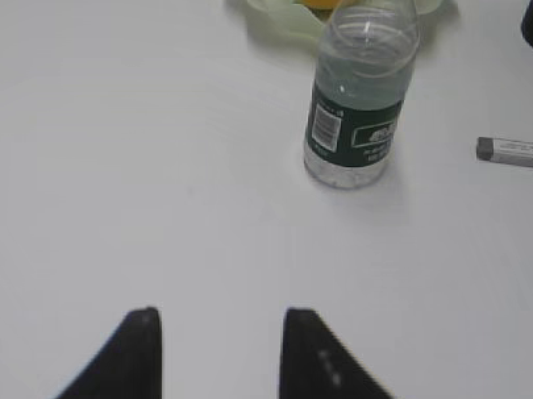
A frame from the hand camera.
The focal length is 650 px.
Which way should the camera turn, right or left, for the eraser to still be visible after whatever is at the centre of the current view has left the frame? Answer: right
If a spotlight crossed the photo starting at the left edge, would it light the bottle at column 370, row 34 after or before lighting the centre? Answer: after
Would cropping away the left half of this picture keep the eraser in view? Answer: yes
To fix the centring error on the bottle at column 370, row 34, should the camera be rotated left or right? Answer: right
